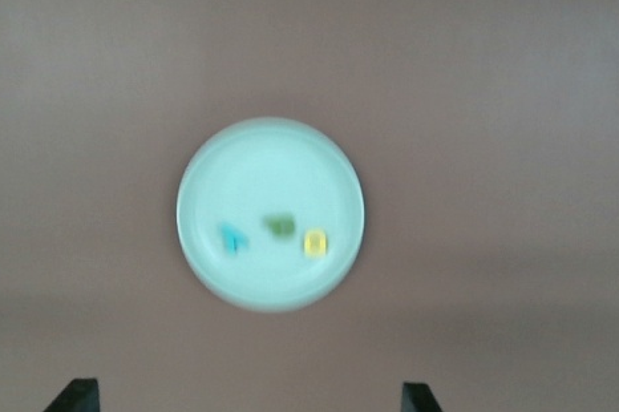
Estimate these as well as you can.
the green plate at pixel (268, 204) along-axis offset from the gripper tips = 40 cm
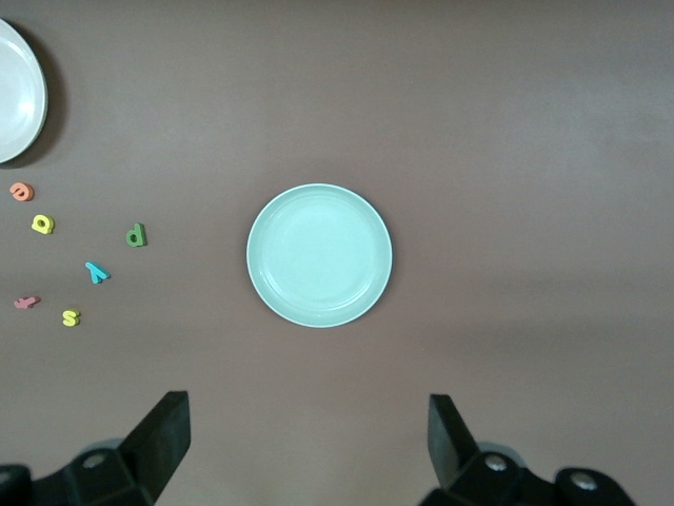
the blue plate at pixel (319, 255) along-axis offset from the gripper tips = 41 cm
